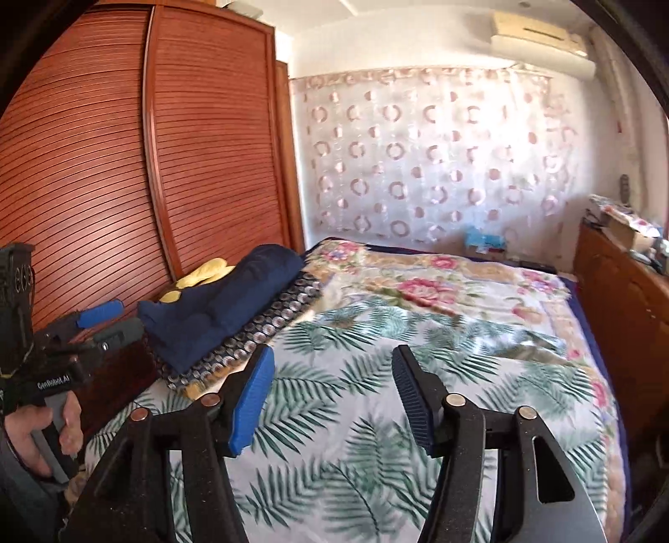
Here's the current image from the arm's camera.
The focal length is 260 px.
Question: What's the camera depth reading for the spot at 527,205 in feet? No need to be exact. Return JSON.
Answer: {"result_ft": 5}

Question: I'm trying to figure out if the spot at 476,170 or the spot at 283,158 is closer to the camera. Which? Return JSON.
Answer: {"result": "spot at 283,158"}

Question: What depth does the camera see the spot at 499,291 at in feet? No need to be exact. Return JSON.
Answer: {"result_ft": 3}

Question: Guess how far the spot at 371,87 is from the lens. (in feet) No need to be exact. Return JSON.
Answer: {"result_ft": 5}

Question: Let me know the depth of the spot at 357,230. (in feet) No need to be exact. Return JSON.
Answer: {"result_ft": 7}

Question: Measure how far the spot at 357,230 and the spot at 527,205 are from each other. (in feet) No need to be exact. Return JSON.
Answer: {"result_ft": 5}

